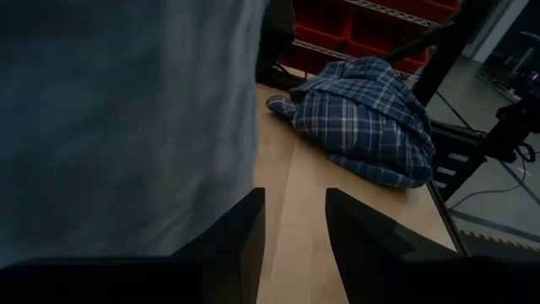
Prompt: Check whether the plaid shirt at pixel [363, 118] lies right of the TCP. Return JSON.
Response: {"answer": true}

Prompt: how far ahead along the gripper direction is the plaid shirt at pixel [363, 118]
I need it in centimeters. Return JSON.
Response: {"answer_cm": 34.1}

